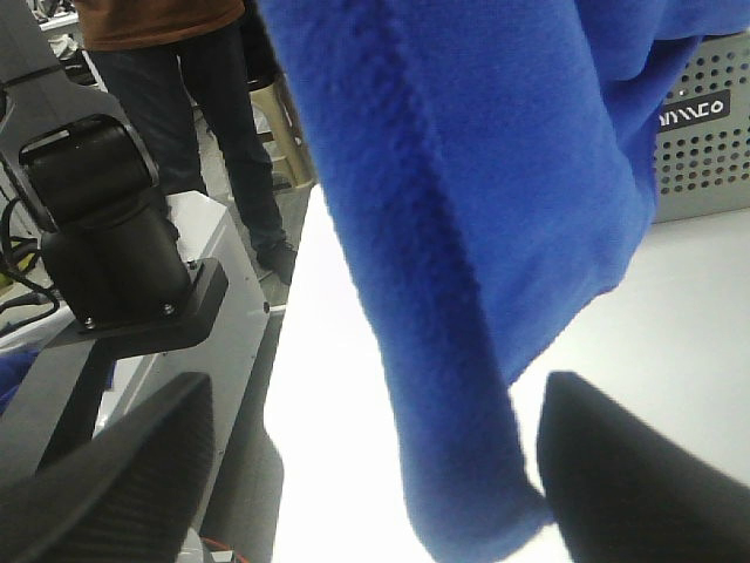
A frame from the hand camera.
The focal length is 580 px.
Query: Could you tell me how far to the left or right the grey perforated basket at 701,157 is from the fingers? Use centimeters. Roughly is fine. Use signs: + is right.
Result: 25
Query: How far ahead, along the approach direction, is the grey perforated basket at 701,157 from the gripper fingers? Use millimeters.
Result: 336
